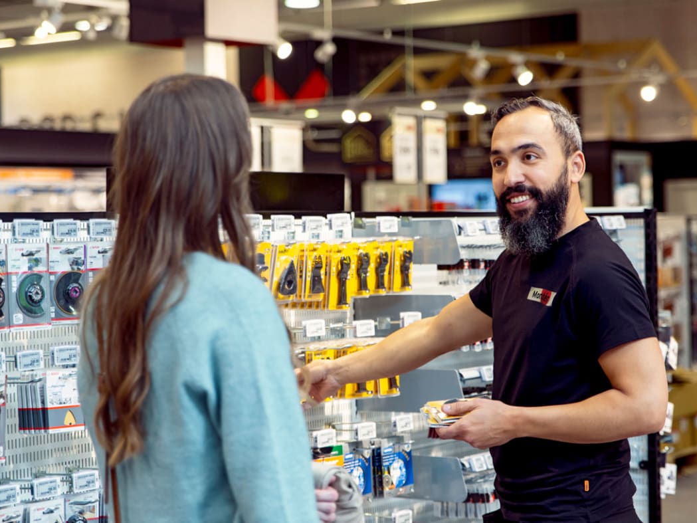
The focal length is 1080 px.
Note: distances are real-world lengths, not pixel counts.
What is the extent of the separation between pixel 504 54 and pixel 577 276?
12.7 metres

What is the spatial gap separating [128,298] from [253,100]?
61.4 feet

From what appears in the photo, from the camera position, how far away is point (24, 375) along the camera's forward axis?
2.98 metres

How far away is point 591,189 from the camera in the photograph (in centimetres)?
1384

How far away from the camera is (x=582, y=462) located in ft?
7.45

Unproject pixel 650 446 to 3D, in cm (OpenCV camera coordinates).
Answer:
(108, 66, 379)

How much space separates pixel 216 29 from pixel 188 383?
5.18m

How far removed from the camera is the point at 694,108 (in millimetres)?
17119

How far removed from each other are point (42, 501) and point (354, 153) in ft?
40.0

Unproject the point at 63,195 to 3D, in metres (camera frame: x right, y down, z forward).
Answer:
(-2.95, -0.69, 11.34)

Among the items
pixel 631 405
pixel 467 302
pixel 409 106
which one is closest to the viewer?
pixel 631 405

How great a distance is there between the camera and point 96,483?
3.05m

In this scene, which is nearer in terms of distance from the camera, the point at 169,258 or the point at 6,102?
the point at 169,258

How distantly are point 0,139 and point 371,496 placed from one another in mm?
8413

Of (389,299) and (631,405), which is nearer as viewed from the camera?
(631,405)

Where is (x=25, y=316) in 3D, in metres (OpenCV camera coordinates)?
(-0.87, 0.15, 2.97)

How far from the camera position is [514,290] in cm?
240

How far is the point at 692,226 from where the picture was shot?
30.4ft

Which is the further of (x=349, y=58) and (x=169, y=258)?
(x=349, y=58)

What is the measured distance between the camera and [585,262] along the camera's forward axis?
227 centimetres

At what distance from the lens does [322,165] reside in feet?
45.8

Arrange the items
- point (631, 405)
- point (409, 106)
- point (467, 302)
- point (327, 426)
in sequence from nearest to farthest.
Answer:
point (631, 405) < point (467, 302) < point (327, 426) < point (409, 106)

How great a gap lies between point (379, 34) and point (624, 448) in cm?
1725
